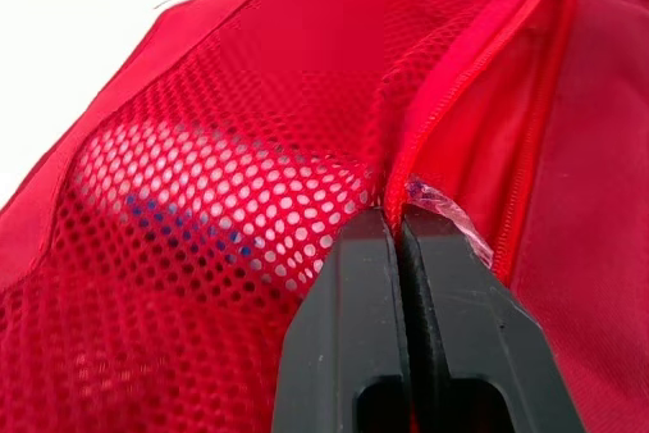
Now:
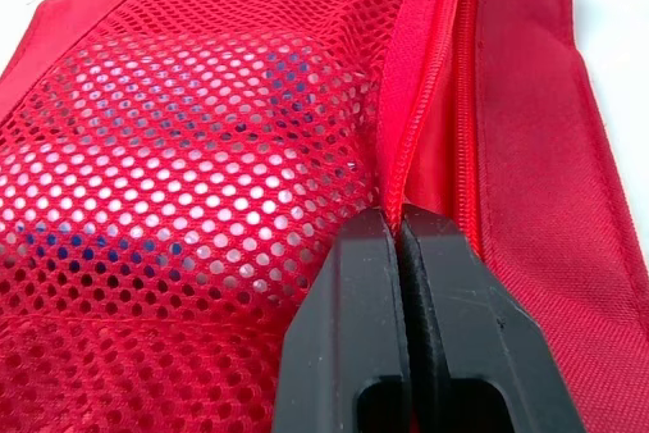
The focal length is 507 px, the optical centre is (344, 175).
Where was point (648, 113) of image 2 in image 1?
out of view
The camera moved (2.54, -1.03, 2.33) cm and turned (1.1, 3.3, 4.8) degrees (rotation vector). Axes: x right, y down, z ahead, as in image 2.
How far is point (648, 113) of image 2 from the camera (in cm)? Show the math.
In image 1: out of view, so can't triangulate
Depth by eye: about 13.3 cm
